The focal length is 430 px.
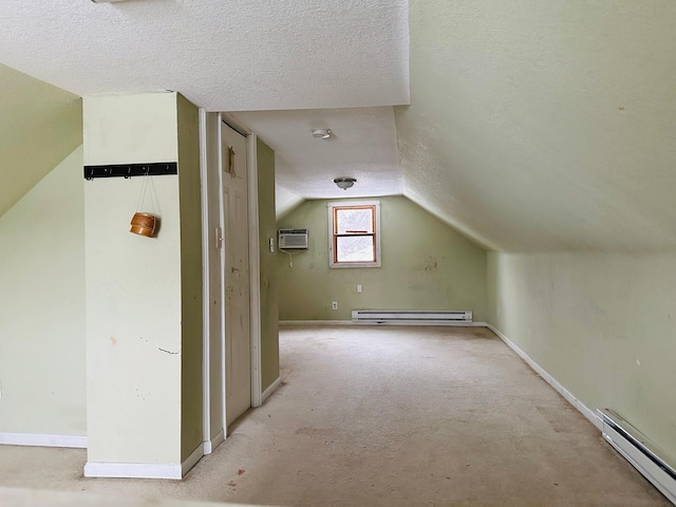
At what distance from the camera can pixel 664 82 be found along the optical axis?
38.8 inches

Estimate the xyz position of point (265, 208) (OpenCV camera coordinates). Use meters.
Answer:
(-0.60, -0.37, 3.55)

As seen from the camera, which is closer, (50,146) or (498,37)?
(498,37)

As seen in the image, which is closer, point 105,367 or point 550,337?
point 105,367

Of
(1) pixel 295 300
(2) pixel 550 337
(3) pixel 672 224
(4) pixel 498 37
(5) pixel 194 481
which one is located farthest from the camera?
(1) pixel 295 300

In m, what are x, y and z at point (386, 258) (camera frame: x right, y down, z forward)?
(0.77, 0.08, 6.94)

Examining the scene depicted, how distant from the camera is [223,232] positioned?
2.68m

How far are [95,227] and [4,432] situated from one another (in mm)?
1522

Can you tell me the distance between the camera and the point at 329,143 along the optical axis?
11.4ft

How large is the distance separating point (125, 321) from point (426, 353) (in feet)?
11.4

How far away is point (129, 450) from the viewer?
7.27 ft

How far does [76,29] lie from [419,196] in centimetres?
451

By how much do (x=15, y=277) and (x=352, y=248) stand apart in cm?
499

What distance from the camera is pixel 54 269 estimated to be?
8.62 ft

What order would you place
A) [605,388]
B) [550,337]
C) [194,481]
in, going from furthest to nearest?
[550,337]
[605,388]
[194,481]

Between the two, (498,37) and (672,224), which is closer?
(498,37)

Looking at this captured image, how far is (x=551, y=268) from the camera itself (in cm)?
357

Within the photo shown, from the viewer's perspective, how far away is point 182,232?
2.24m

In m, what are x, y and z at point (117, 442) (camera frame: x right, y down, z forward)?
(-1.13, 0.97, 2.22)

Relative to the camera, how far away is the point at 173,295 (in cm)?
222

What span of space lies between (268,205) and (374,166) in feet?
4.36

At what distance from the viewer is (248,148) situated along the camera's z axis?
3203mm

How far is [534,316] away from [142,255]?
11.4 ft
